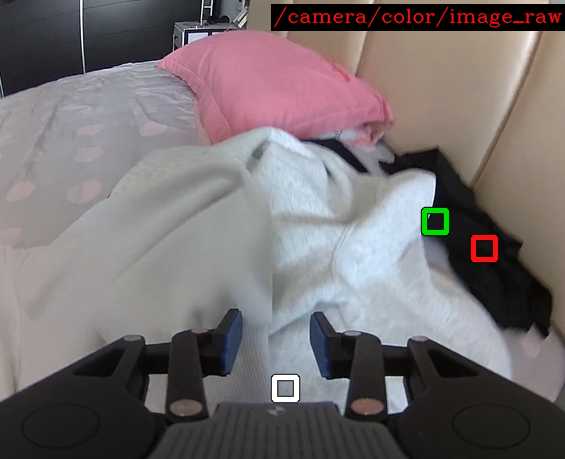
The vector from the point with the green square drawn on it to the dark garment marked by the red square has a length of 11 cm.
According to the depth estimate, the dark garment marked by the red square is 47 cm from the camera.
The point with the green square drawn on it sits 52 cm from the camera.
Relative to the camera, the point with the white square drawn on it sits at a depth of 19 cm.
